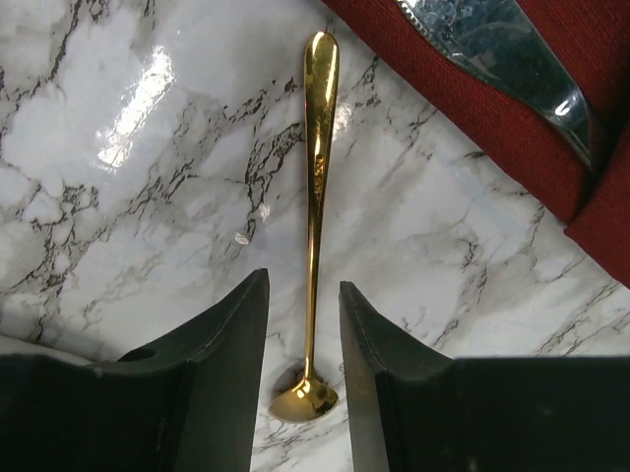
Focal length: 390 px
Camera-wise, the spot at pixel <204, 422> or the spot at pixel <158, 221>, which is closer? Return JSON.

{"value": "spot at pixel <204, 422>"}

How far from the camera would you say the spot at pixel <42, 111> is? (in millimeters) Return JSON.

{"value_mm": 118}

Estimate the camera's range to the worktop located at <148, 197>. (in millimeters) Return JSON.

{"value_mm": 140}

